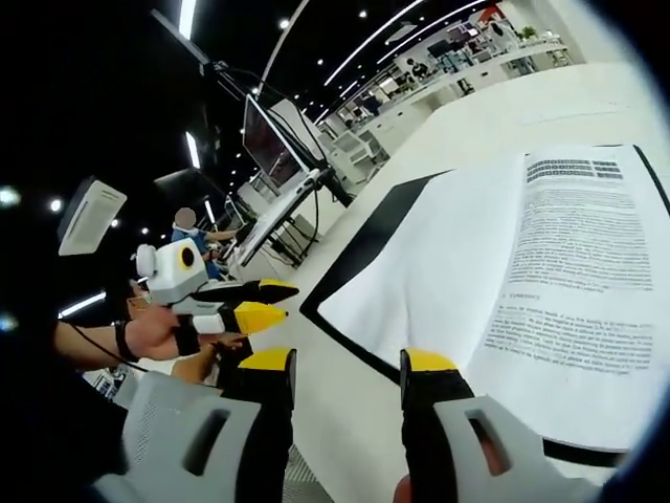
**Question:** At what distance from the camera does the spot at [251, 337] appear?
[a] 25.4 cm
[b] 69.7 cm
[c] 42.1 cm
[d] 15.3 cm
**Answer:** c

**Question:** Distance of the spot at [259, 287] from the lens?
[a] 72.7 cm
[b] 26.0 cm
[c] 43.5 cm
**Answer:** b

**Question:** Find the distance between the spot at [336, 353] and the camera.
[a] 22.5 cm
[b] 12.6 cm
**Answer:** a

**Question:** I'd like to know the distance between the spot at [259, 287] and the spot at [251, 337].
[a] 22.8 cm
[b] 58.8 cm
[c] 36.6 cm
**Answer:** a

**Question:** What's the as-the-crow-flies distance from the spot at [336, 353] to the spot at [348, 359]?
[a] 1.2 cm
[b] 2.2 cm
**Answer:** b

